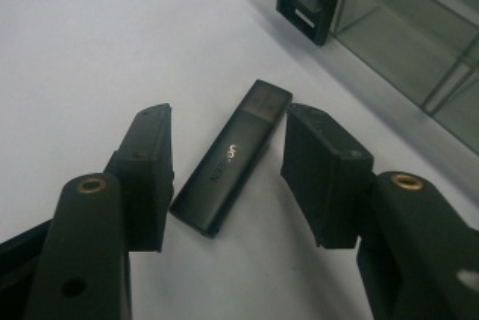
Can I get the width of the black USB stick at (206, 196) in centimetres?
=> The width of the black USB stick at (206, 196) is 1.7cm.
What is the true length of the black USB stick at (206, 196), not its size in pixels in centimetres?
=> At full length, the black USB stick at (206, 196) measures close to 6.0cm.
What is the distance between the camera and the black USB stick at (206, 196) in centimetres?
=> Judging by eye, the black USB stick at (206, 196) is 11.0cm from the camera.
